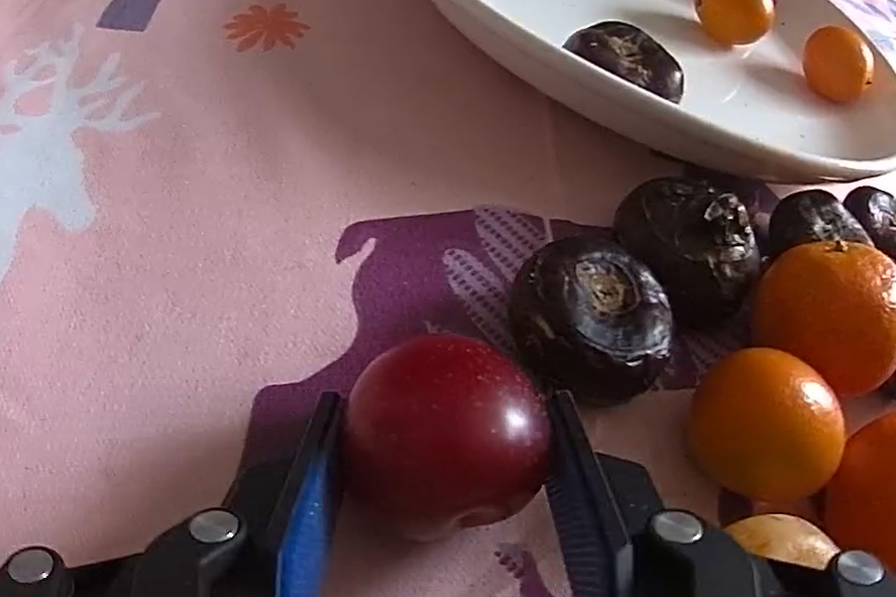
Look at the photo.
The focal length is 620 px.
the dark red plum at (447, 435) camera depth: 9.9 cm
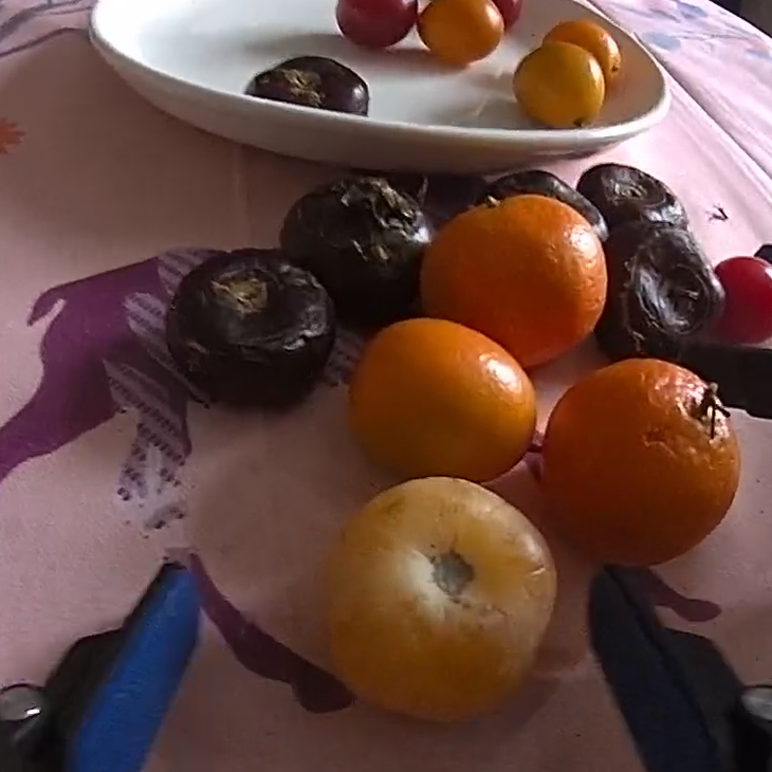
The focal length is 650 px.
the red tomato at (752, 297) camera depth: 17.8 cm
